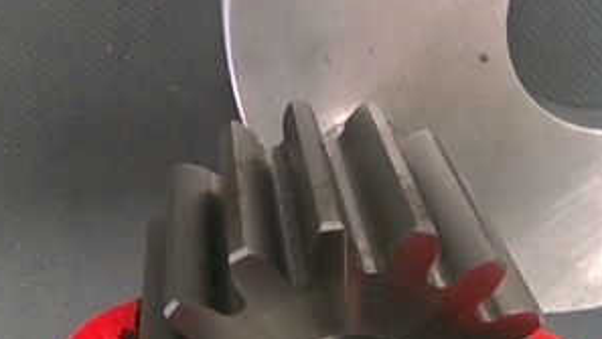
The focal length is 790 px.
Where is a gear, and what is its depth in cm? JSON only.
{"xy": [337, 331], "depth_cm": 7.6}
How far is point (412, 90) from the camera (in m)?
0.124
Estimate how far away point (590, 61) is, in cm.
13.4
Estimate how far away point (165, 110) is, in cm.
13.1
